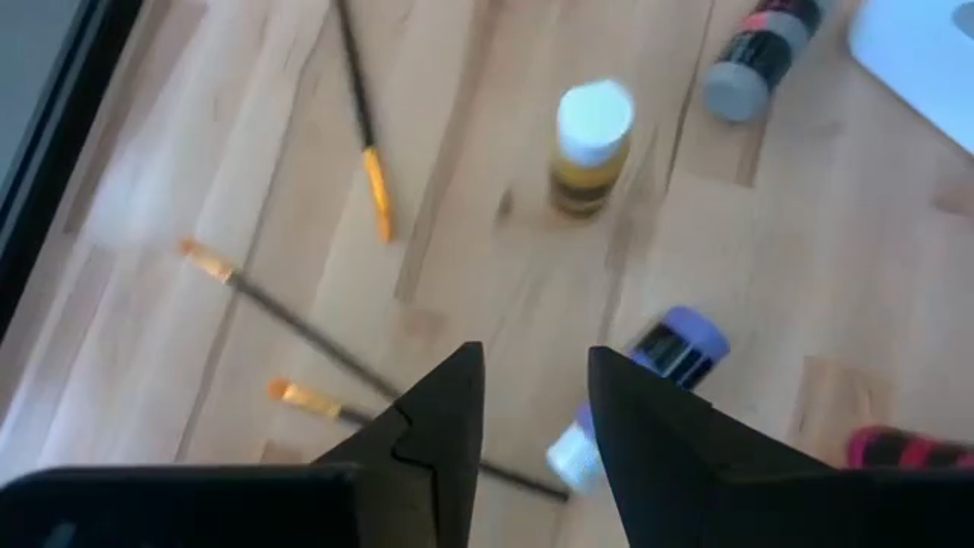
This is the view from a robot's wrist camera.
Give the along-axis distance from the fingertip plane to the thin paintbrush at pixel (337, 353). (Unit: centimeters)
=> 14.7 centimetres.
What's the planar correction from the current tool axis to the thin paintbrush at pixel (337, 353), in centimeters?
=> 9.7 centimetres to the left, 7.8 centimetres down.
